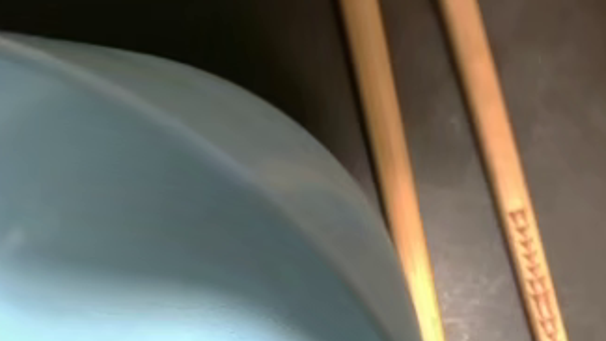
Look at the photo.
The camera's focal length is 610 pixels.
Tell me how far into the scene the spot at pixel (556, 181) sits, measured from the camera.
5 inches
What's the distance from my viewpoint to the spot at pixel (439, 189)?
5 inches
Pick the farther one: the spot at pixel (515, 304) or the spot at pixel (41, 114).
The spot at pixel (515, 304)
how far away is the spot at pixel (427, 179) from the camera in this shot
5 inches
Find the depth of the spot at pixel (463, 69).
5 inches
How far is the spot at pixel (511, 112) from where the picture was taken?
5 inches
